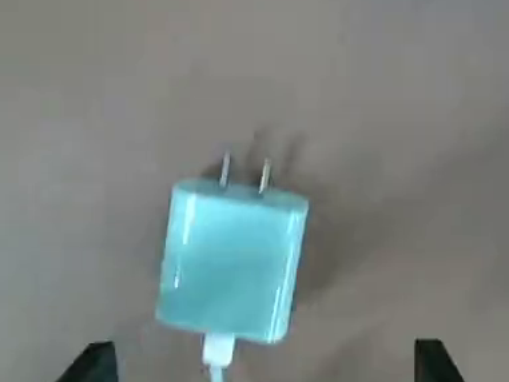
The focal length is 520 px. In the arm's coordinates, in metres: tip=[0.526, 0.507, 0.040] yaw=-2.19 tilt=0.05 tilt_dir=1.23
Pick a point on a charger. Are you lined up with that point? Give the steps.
Charger: pixel (233, 249)
Spot straight below the gripper: (271, 338)
Error right in the picture ≈ -0.011 m
Error up in the picture ≈ 0.029 m
Picture right, in the arm's axes = (cos(yaw), sin(yaw)) = (cos(-2.19), sin(-2.19)) = (-0.580, -0.814)
Picture up, in the arm's axes = (-sin(yaw), cos(yaw)) = (0.814, -0.580)
Move = error right · picture right + error up · picture up = -0.011 · (-0.580, -0.814) + 0.029 · (0.814, -0.580) = (0.030, -0.008) m
Goal = tip + move = (0.526, 0.507) + (0.030, -0.008) = (0.556, 0.499) m
Length of the move = √(0.030² + (-0.008)²) = 0.031 m
Lined up (within 0.02 m)? 0.031 ≥ 0.02, so no
